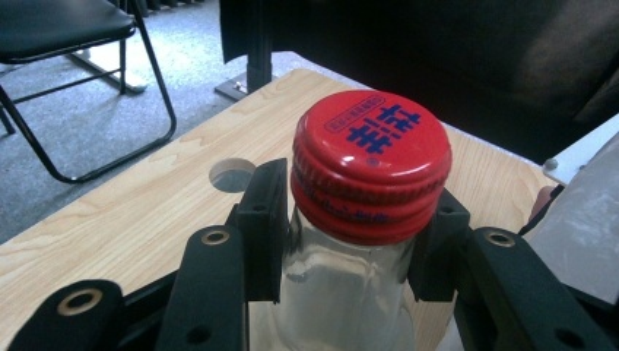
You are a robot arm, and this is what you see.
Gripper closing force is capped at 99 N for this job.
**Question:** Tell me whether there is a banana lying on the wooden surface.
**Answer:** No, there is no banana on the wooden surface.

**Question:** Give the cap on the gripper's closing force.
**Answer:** 99 N

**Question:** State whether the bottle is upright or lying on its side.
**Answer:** The bottle is upright.

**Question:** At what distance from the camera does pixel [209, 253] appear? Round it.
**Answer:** 7 centimetres.

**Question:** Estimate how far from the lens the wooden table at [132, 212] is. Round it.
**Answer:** 28 centimetres.

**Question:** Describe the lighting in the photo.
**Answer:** The light is uneven, with a bright floor and tabletop but deep shadow at the upper right.

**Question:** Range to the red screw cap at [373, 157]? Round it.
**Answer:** 7 centimetres.

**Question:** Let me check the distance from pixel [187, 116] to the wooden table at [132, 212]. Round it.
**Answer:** 113 centimetres.

